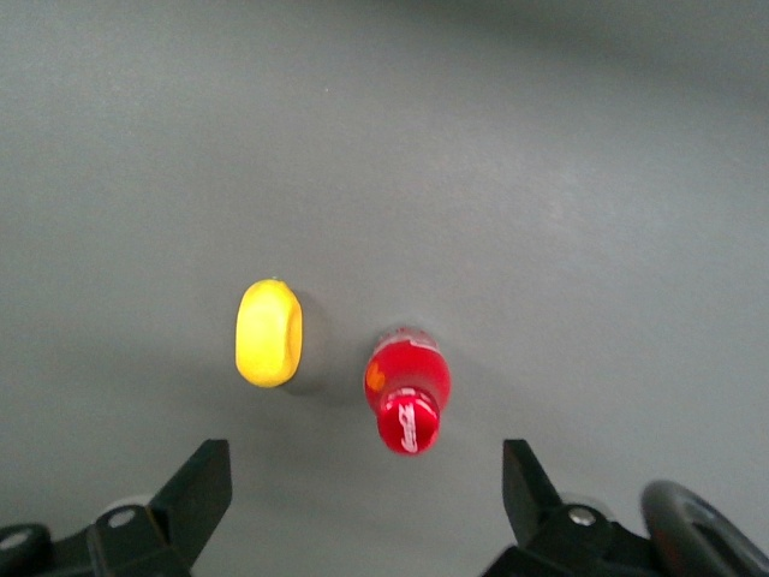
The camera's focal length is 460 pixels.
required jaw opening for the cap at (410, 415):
1 inch
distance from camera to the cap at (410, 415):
7 inches
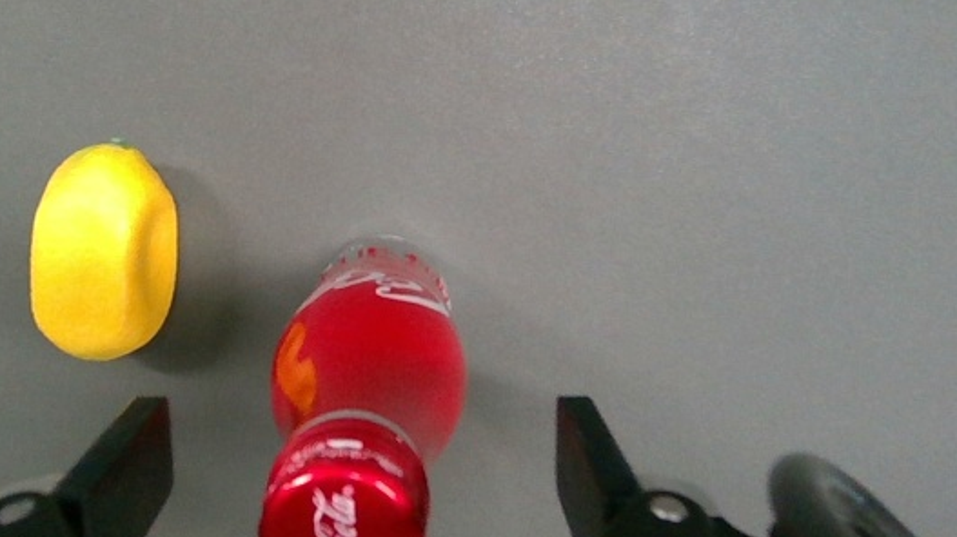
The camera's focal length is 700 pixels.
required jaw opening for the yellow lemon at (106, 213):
2 inches
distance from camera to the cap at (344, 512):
4 inches
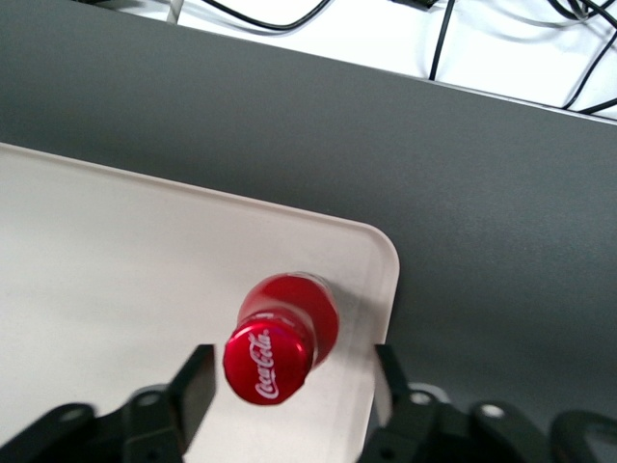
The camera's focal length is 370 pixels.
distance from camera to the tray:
12 inches
